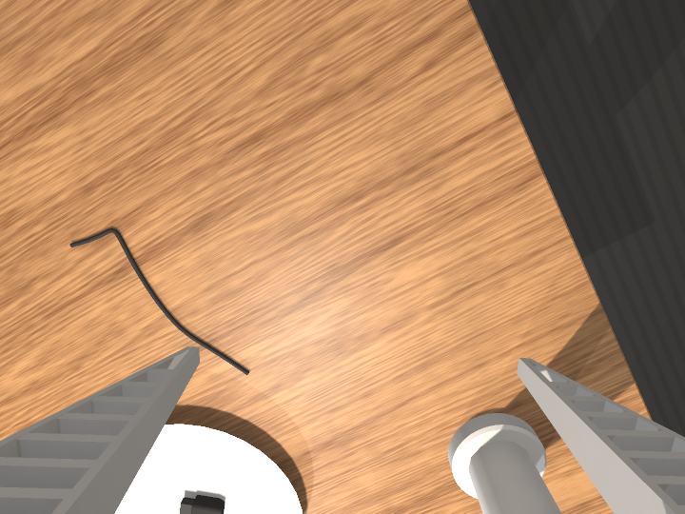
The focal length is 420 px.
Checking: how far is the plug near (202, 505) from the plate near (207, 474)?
approximately 2.9 cm
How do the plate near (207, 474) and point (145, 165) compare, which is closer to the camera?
point (145, 165)
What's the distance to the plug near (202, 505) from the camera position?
approximately 42.1 cm
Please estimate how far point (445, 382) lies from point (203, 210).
approximately 27.2 cm
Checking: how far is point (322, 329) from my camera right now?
approximately 38.4 cm
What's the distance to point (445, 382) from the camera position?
approximately 39.5 cm
